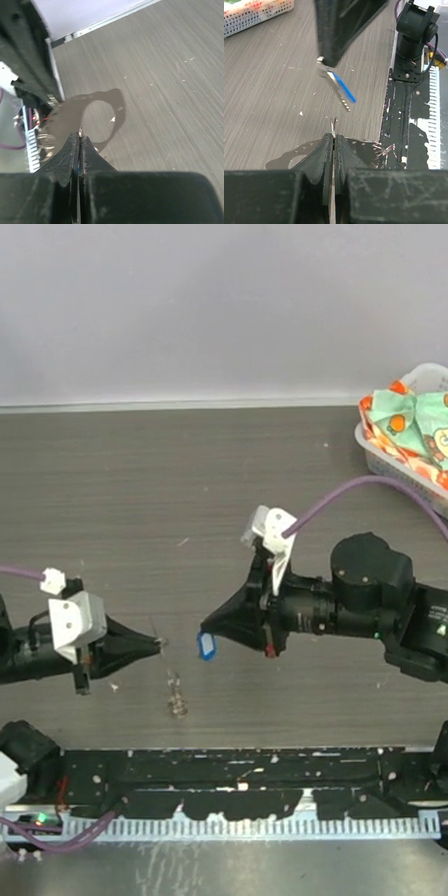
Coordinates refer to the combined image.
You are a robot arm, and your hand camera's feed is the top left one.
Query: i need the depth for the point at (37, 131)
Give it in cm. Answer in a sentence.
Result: The distance between the lens and the point at (37, 131) is 49.8 cm.
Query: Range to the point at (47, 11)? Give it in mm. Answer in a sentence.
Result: The camera is separated from the point at (47, 11) by 630 mm.
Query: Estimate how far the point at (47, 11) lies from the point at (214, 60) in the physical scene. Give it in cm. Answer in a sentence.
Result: Measured point to point, the point at (214, 60) and the point at (47, 11) are 50.6 cm apart.
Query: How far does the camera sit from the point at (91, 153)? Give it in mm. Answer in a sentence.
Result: The point at (91, 153) sits 103 mm from the camera.
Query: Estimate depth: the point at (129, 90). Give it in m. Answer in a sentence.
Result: Measured from the camera, the point at (129, 90) is 0.512 m away.
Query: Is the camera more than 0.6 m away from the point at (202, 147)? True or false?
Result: false
